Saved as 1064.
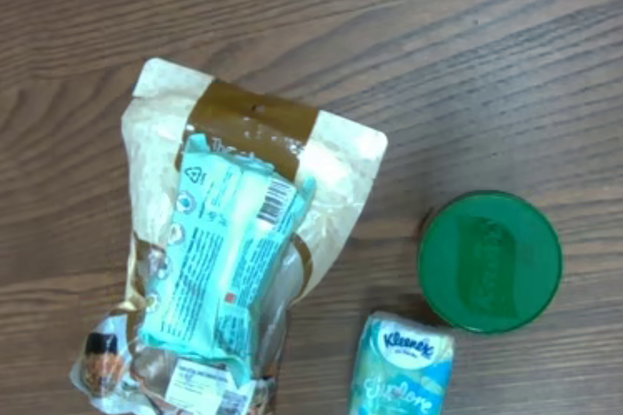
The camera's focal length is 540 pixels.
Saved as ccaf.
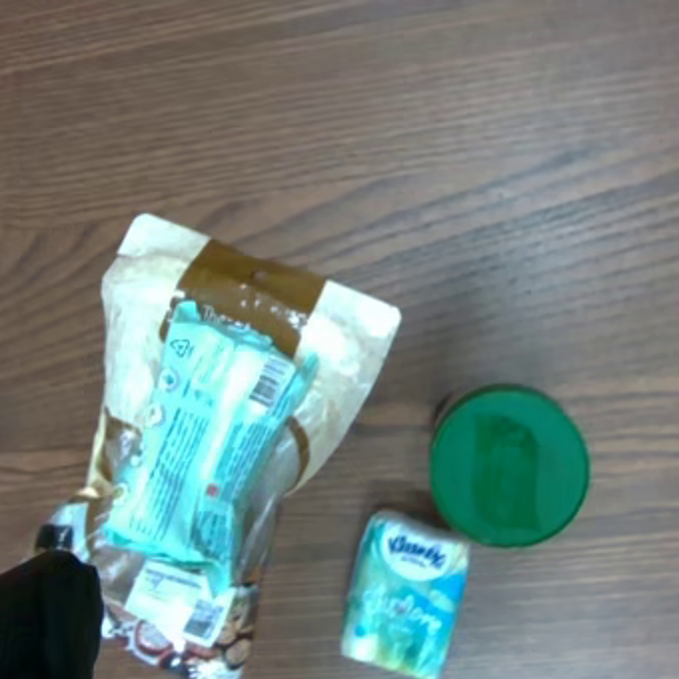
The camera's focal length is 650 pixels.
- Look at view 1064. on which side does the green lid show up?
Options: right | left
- right
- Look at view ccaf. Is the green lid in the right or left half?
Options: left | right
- right
